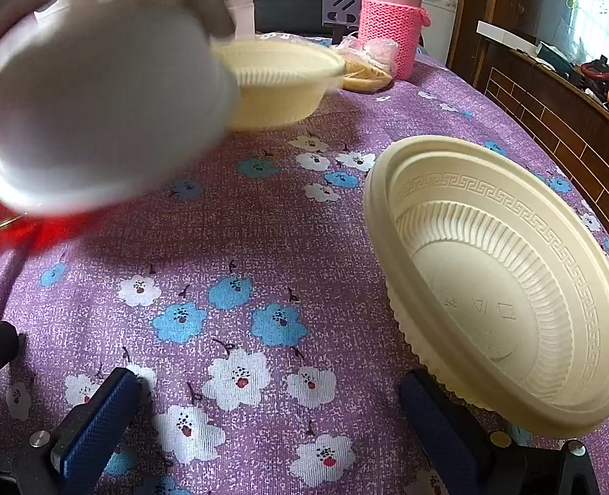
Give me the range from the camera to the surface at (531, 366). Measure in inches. Somewhere near 4.5 in.
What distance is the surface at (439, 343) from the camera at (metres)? Estimated at 0.075 m.
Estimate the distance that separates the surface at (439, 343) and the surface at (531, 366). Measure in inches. About 3.5 in.
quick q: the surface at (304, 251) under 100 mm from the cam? nope
